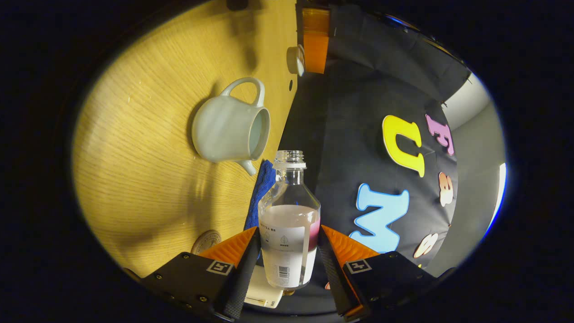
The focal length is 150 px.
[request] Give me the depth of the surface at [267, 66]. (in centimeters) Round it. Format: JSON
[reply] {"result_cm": 28}
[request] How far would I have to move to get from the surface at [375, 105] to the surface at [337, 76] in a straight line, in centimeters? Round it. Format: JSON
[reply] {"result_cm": 27}
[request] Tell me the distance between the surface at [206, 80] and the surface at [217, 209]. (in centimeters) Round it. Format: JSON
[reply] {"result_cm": 20}
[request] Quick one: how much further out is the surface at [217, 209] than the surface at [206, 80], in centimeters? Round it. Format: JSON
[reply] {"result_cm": 7}
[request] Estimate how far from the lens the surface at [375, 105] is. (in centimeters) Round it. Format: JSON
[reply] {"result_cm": 62}
